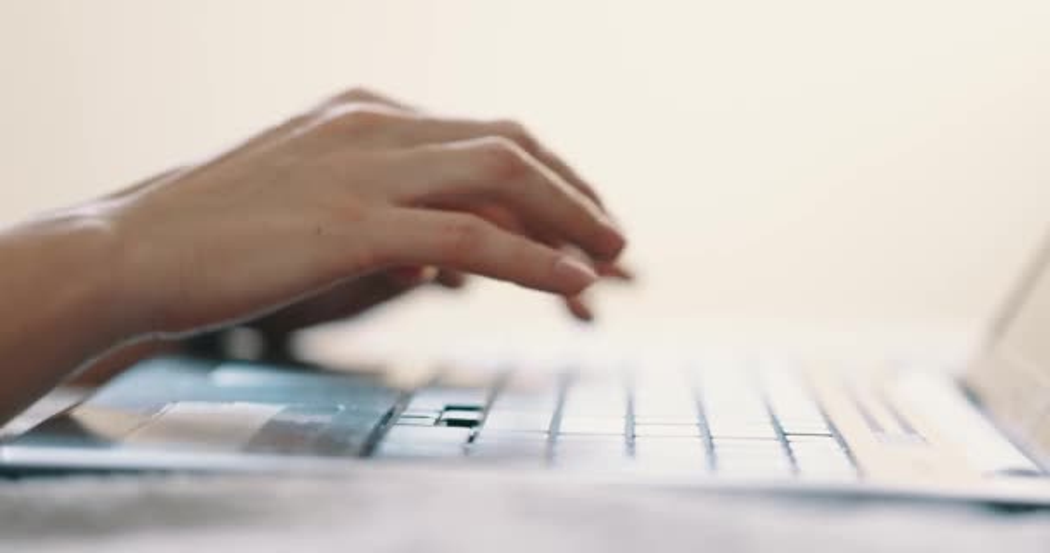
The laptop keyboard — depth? Approximately 43.7 cm
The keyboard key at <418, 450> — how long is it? Approximately 1.8 cm
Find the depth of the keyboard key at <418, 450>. Approximately 40.1 cm
